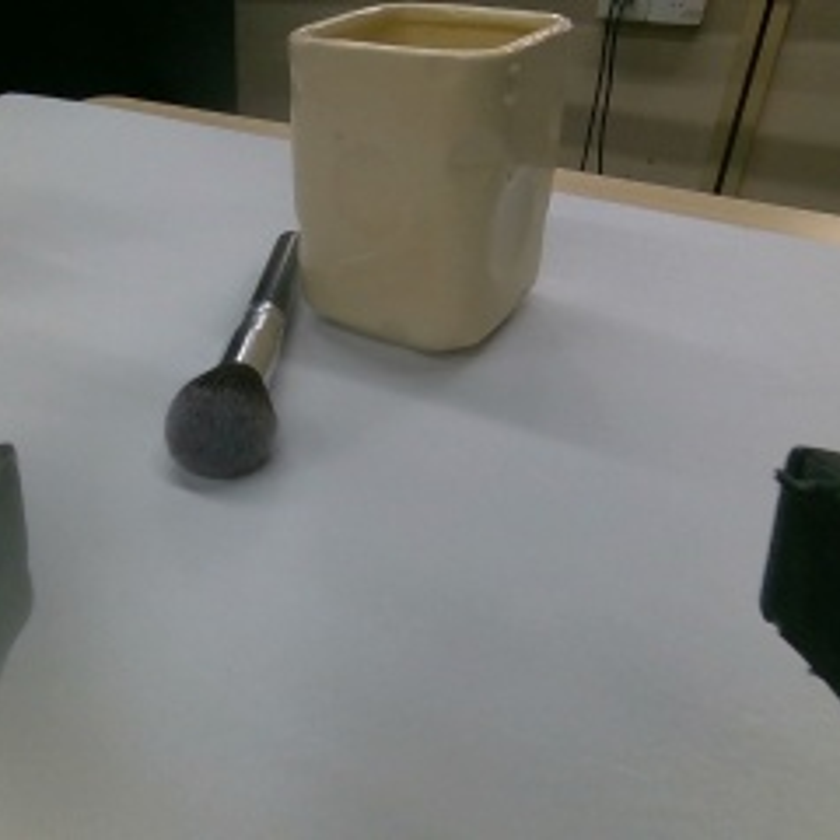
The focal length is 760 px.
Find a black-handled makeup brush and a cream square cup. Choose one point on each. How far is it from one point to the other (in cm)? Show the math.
Black-handled makeup brush: at (218, 418), depth ≈ 23.1 cm
Cream square cup: at (425, 82), depth ≈ 23.1 cm
Gap in the image plane ≈ 12.0 cm
Depth gap = 23.1 - 23.1 = 0.0 cm
Straight-line distance = √(gap in the image plane² + depth gap²) = √(12.0² + 0.0²) = 12.0 cm
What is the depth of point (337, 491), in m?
0.233
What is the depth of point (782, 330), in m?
0.302
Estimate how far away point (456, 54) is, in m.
0.224
